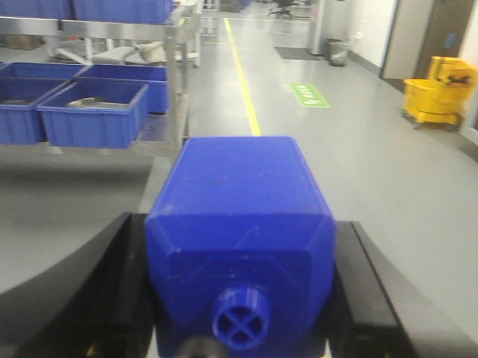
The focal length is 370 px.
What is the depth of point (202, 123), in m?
2.80
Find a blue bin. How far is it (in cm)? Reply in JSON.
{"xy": [72, 127], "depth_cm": 148.4}
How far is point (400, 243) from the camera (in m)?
1.70
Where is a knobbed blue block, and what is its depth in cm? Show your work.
Position in the image: (241, 223)
Edge pixels: (148, 247), (333, 247)
Size in the image = 333 - 148 = 185 px
Actual size ≈ 4.2 cm
Distance = focal length * actual size / size in the image = 370 * 4.2 / 185 = 8.4 cm
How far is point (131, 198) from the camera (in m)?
1.90
